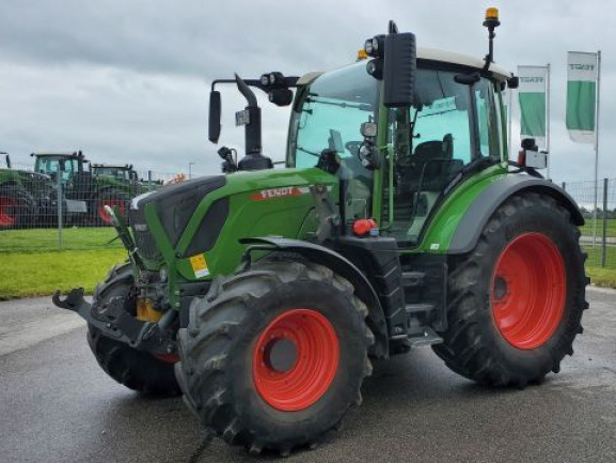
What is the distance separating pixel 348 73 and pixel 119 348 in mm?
2547

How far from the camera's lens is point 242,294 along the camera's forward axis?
132 inches

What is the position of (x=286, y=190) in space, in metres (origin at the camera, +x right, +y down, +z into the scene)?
(-0.13, -0.26, 4.17)

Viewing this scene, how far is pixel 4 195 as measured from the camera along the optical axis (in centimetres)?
1625

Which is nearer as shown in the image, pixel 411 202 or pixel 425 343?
pixel 425 343

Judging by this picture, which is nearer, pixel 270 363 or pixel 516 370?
pixel 270 363

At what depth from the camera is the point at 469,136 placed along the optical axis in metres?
5.00

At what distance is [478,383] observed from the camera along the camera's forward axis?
4640mm

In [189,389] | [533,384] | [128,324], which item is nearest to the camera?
[189,389]

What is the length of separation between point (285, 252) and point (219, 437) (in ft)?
3.53

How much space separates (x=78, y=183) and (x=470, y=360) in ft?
47.6

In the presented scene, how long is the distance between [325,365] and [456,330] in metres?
1.13

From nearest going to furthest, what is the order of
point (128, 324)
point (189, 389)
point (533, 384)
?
point (189, 389), point (128, 324), point (533, 384)

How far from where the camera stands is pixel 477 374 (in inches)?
176

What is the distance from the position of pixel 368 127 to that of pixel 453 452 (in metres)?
2.08

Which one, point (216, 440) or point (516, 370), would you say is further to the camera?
point (516, 370)

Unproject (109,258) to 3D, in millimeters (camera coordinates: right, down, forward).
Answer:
(-3905, 527, 13369)

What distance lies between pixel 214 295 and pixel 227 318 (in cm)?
19

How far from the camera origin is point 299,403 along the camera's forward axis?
3.63 metres

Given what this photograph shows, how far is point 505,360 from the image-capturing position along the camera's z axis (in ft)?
14.8

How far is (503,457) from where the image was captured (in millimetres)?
3375

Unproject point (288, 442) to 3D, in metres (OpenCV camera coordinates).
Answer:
(-0.10, 1.11, 3.49)

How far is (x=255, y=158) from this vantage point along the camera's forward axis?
15.7 ft
